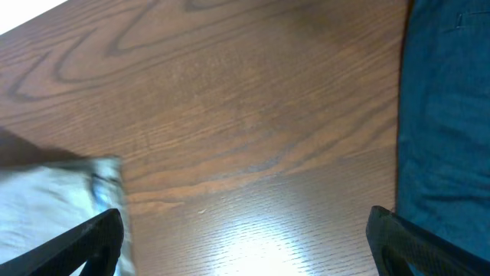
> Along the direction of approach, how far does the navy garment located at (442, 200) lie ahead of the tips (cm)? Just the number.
14
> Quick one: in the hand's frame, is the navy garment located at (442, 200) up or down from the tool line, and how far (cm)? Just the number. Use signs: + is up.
-10
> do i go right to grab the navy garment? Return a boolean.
True
